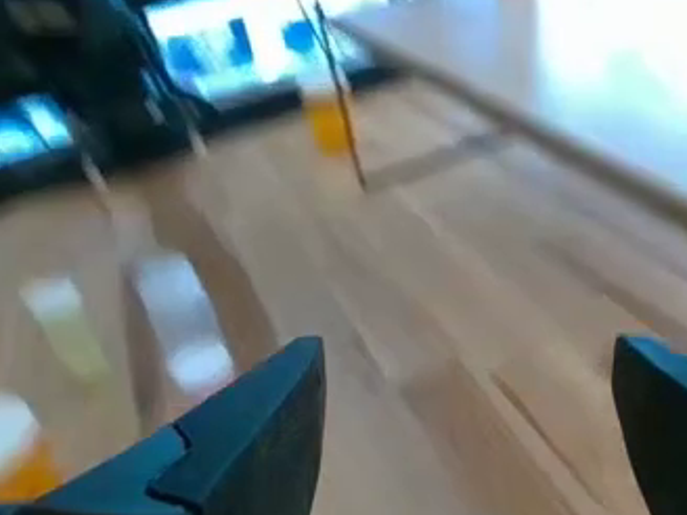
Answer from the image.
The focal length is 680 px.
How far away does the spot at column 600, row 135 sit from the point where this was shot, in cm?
22.4 centimeters.
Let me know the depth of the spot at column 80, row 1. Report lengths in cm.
39.1 centimeters.
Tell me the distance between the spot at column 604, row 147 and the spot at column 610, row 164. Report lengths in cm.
0.9 centimeters.
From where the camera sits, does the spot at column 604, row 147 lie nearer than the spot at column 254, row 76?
Yes.
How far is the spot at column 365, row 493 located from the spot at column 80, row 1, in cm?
30.7 centimeters.
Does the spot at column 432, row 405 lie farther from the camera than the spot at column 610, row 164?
Yes.
